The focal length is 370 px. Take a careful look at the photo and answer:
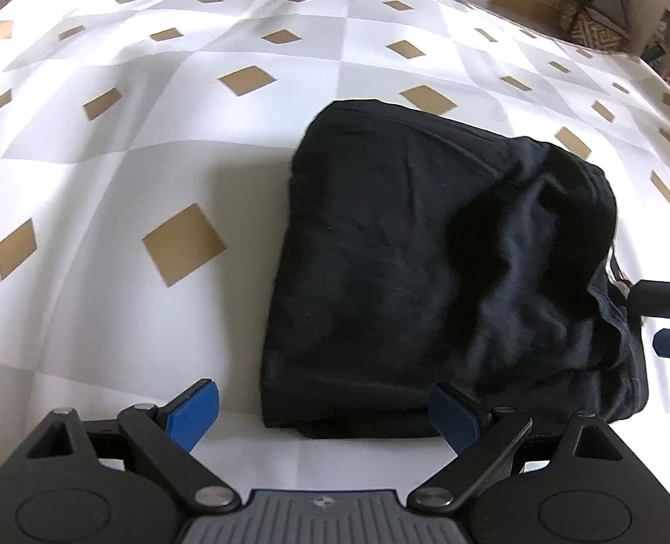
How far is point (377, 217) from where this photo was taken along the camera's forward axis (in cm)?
19.3

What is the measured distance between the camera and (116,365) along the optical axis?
0.172 metres

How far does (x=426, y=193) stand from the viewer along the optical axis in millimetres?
200

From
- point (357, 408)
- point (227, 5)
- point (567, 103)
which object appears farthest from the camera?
point (227, 5)

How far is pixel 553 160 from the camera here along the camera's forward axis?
0.221 meters

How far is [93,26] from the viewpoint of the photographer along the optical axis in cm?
39.4

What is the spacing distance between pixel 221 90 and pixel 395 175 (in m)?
0.200

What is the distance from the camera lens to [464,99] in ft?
1.082

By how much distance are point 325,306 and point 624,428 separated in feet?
0.731

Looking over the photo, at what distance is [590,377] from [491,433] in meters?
0.149

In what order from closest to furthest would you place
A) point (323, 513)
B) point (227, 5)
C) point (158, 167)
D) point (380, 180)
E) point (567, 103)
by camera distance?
point (323, 513)
point (380, 180)
point (158, 167)
point (567, 103)
point (227, 5)

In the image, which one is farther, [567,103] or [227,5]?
[227,5]

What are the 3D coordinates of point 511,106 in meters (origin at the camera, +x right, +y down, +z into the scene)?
(0.190, -0.181, 0.343)

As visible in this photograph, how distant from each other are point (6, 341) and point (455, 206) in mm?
308

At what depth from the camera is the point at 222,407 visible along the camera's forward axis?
0.559ft

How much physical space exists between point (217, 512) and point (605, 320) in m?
0.227

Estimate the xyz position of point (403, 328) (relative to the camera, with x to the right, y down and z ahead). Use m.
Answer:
(0.034, 0.027, 0.179)

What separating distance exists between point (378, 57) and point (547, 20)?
1.849 metres

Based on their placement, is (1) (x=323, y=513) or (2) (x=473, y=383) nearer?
(1) (x=323, y=513)

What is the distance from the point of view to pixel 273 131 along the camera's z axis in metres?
0.273

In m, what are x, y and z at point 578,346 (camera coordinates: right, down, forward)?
(0.141, 0.040, 0.179)

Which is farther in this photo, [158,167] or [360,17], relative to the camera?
[360,17]

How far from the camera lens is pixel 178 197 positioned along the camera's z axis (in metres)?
0.231
